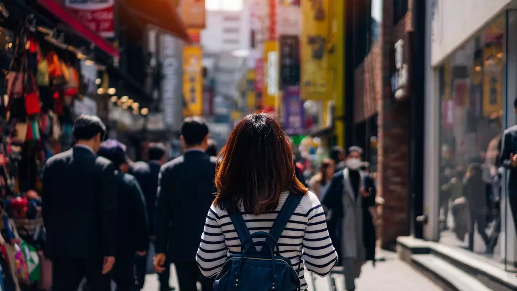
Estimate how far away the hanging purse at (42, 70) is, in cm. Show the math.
Edge pixels: (42, 58), (43, 85)
Physical size ≈ 36.7 cm
Size in the image = √((43 − 42)² + (85 − 58)²) = 27 px
Focal length ≈ 630 px
Depth = focal length × physical size ÷ size in the image = 630 × 36.7 ÷ 27 = 856.3 cm
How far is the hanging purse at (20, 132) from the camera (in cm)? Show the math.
Edge pixels: (21, 122), (18, 143)
Physical size ≈ 25.6 cm
Size in the image = √((21 − 18)² + (143 − 122)²) = 21 px
Depth = focal length × physical size ÷ size in the image = 630 × 25.6 ÷ 21 = 768.0 cm
